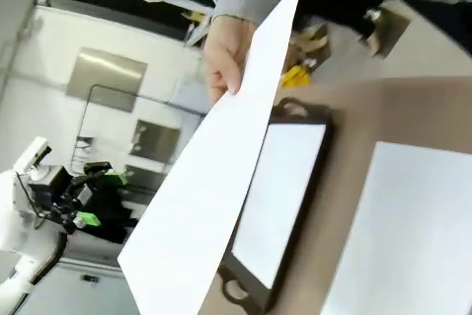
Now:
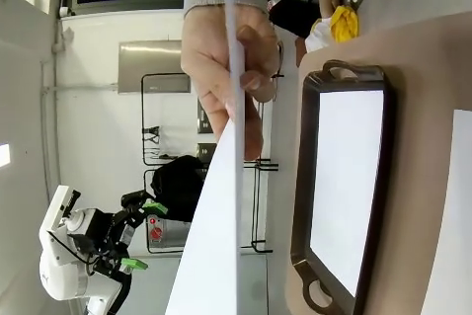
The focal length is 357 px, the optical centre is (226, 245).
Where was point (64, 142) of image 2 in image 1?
[1, 129]
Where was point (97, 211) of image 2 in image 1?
[62, 169]
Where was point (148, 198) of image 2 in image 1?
[110, 169]
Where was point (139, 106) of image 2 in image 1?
[81, 113]
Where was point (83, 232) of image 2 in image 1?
[46, 183]
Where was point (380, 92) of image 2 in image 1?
[322, 126]
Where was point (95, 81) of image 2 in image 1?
[48, 77]
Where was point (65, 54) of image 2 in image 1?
[29, 42]
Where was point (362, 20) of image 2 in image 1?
[314, 80]
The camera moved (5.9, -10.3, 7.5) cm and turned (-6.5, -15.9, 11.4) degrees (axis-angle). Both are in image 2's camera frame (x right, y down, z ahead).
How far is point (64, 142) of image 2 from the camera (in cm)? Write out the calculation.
Match in image 1: (1, 129)
Lens distortion: too large to triangulate
Depth by eye ≈ 369.9 cm
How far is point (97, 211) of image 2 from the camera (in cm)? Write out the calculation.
Match in image 1: (62, 169)
Lens distortion: too large to triangulate
Depth by eye ≈ 55.2 cm
